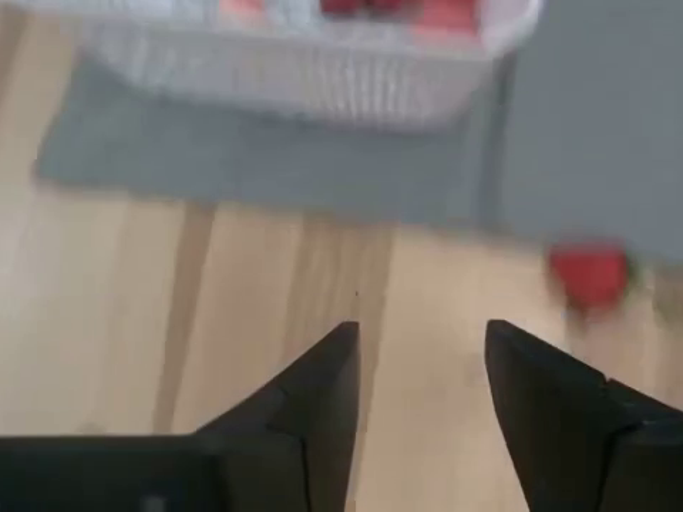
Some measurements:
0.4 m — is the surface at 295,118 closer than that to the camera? Yes.
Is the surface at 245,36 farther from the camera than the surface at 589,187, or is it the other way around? The surface at 589,187.
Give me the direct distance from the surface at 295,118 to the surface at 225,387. 0.135 m.
